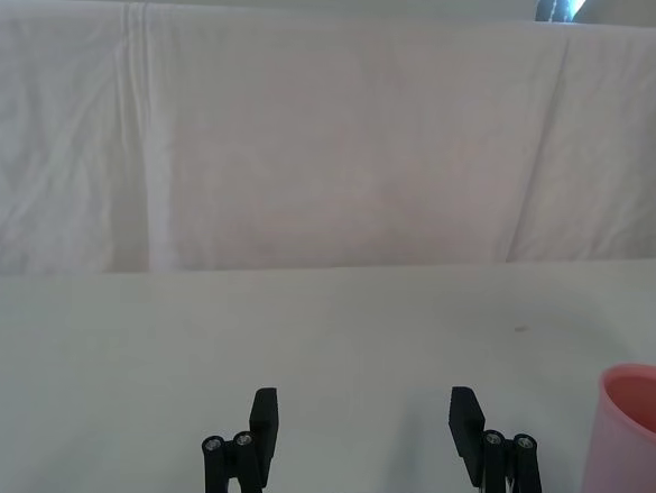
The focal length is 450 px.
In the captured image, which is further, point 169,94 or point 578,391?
point 169,94

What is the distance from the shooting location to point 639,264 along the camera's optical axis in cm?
61.1

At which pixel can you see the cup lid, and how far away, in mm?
(644, 440), 212 mm

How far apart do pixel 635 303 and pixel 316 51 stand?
18.69 inches

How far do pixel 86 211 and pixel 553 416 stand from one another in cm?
56.7

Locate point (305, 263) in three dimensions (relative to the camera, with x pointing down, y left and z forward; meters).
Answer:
(0.024, 0.032, 0.638)

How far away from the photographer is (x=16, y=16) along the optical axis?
469mm

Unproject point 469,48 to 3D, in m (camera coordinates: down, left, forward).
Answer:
(-0.235, -0.168, 0.523)

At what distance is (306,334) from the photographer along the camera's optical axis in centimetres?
44.9

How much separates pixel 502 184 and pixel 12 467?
601 mm

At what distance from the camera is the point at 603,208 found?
0.647 meters

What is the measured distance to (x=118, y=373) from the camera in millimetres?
394

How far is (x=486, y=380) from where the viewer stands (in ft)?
1.272

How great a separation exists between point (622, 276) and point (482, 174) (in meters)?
0.227

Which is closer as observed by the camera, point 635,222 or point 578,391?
point 578,391

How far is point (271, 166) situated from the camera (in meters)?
0.569

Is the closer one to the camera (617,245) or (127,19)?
(127,19)

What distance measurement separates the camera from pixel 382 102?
54.4 centimetres
